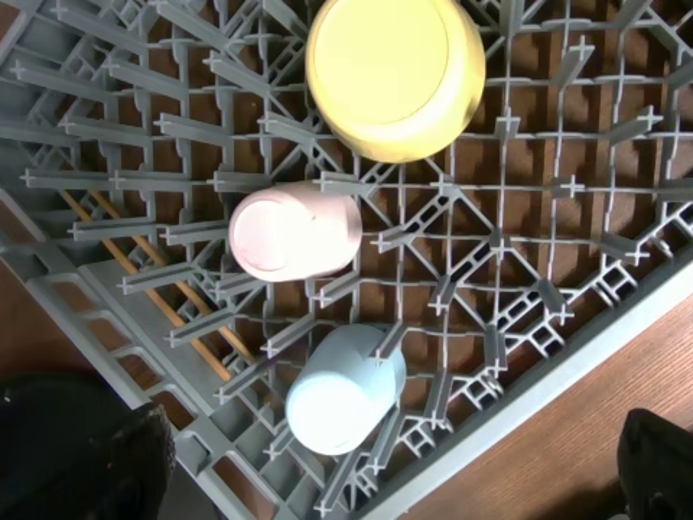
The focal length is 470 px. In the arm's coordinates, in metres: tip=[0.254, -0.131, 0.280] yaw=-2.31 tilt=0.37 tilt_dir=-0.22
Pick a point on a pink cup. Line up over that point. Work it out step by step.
Pink cup: pixel (296, 224)
Spot straight below the gripper: (462, 266)
Error right in the image ≈ -0.096 m
Error up in the image ≈ 0.034 m
Image right, in the arm's axes = (cos(yaw), sin(yaw)) = (cos(-2.31), sin(-2.31)) = (-0.674, -0.739)
Image up, in the arm's axes = (-sin(yaw), cos(yaw)) = (0.739, -0.674)
Move = error right · image right + error up · image up = -0.096 · (-0.674, -0.739) + 0.034 · (0.739, -0.674) = (0.090, 0.048) m
New position = tip + move = (0.254, -0.131) + (0.090, 0.048) = (0.344, -0.083) m
Length of the move = √(0.090² + 0.048²) = 0.102 m
Already lined up (within 0.02 m)? 0.102 ≥ 0.02, so no
